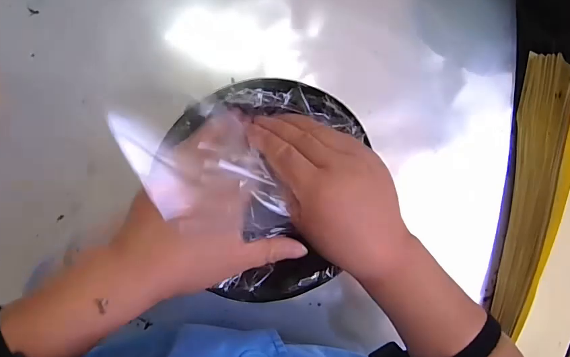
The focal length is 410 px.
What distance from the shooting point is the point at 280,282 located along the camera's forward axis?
0.326 m

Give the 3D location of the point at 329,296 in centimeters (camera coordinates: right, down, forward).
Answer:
(5.6, 14.1, 48.5)

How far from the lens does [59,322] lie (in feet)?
0.732

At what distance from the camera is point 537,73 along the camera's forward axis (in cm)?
40.9

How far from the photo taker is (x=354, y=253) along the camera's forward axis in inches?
11.17

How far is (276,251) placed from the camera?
0.287m

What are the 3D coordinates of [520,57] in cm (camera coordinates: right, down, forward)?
(28.7, -13.6, 42.2)

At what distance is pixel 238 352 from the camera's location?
0.259 meters

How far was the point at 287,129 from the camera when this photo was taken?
0.308 metres

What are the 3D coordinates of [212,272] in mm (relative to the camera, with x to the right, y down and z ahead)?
(-48, 64, 274)

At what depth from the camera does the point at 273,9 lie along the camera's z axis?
1.223ft

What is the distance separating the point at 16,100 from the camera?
1.081 ft
